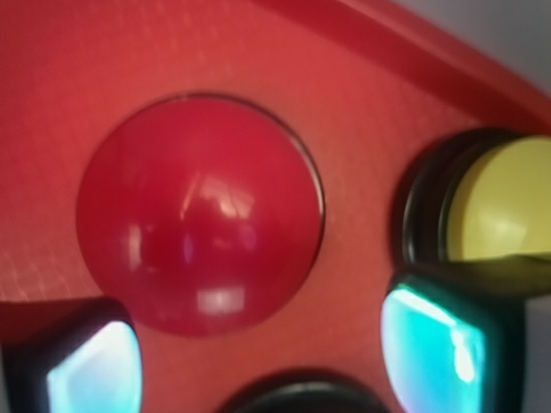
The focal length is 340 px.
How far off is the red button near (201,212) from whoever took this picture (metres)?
0.095
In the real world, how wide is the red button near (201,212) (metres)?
0.074
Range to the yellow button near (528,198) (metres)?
0.108
